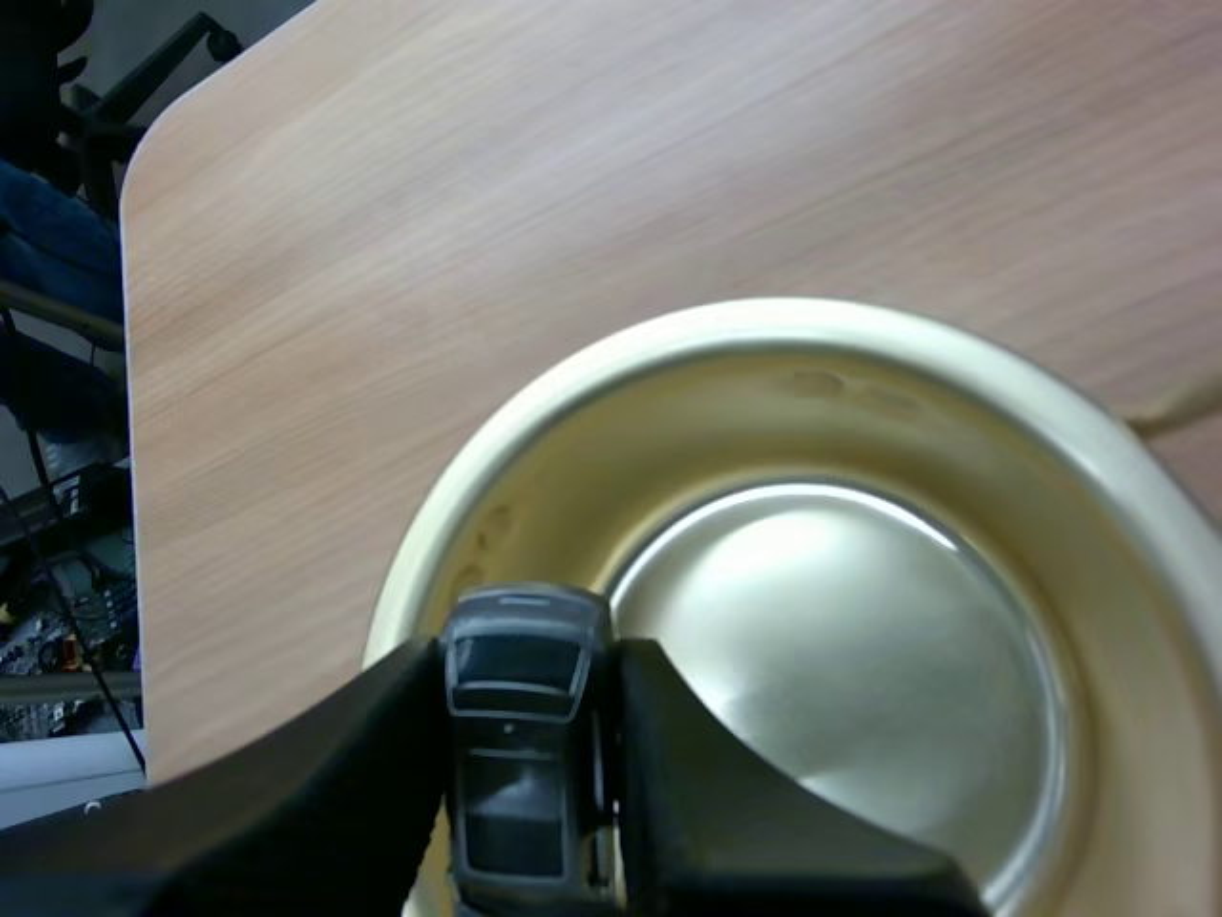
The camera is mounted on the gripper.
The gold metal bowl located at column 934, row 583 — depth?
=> Approximately 0.183 meters.
